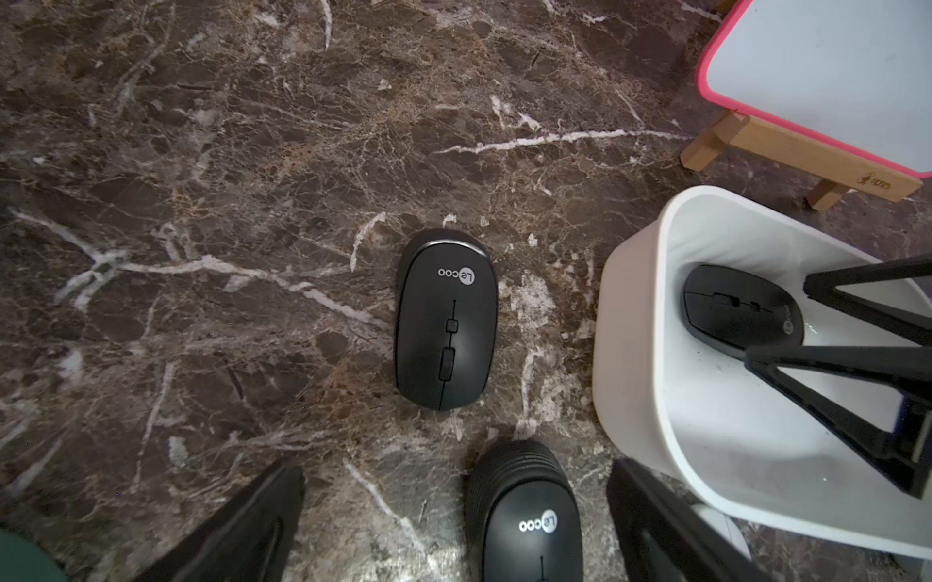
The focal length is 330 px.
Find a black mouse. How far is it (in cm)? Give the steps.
Location: (448, 287)
Endpoints: (397, 317), (496, 321)
Span in pixels = sqrt((496 - 397)^2 + (321 - 317)^2) = 99 px
Actual span: about 5.4 cm
Distance from the camera = focal length * actual span / span in pixels = 330 * 5.4 / 99 = 18.0 cm
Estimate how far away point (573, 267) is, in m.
0.23
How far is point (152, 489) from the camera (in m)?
0.15
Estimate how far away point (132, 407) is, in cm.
15.3
